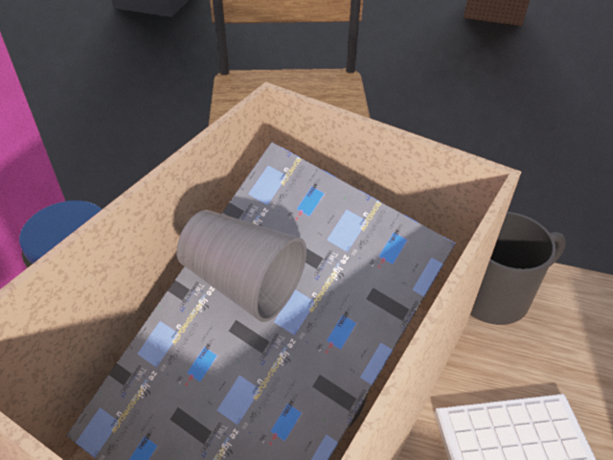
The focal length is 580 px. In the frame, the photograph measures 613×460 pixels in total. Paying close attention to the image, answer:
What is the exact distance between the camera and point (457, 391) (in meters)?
0.584

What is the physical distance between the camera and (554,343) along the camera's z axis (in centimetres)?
62.6

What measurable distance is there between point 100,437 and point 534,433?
38.5 cm

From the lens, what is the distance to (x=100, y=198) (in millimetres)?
2013

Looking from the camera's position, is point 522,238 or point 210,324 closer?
point 210,324

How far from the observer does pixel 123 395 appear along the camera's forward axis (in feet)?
1.529

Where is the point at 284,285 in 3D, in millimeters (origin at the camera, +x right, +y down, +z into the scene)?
(-18, 45, 476)

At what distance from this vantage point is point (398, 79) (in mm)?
2593

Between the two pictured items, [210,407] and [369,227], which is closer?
[210,407]

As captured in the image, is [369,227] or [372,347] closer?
[372,347]

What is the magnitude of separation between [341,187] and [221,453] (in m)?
0.239

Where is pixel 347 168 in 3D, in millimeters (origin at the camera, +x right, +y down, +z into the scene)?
(41, -62, 580)

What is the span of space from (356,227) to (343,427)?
16.2 centimetres

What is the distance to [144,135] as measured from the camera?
2.274m

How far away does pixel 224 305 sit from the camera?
1.579ft

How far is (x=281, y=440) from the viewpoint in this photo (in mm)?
445

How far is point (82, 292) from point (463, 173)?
1.094ft
